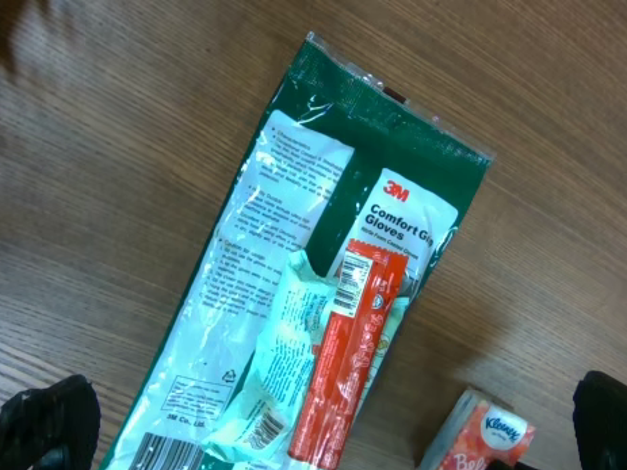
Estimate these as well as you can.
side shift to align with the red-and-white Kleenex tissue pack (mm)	right 93
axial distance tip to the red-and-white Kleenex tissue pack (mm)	136
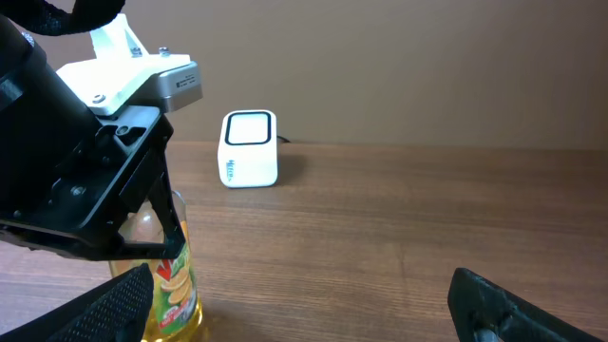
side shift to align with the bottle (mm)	left 98
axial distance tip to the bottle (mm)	92
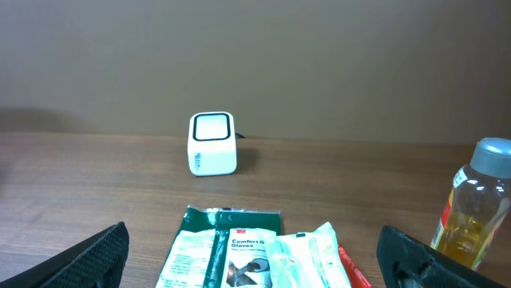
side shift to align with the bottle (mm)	right 201
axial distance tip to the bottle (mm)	115
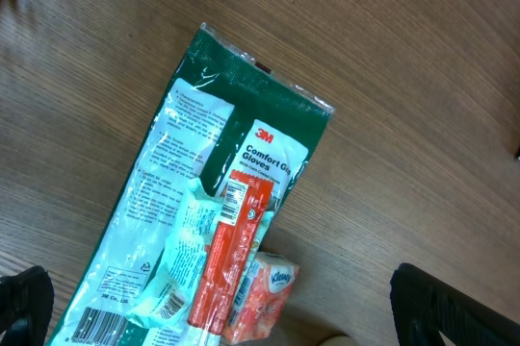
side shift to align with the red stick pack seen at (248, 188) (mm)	right 15
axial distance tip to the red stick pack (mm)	131
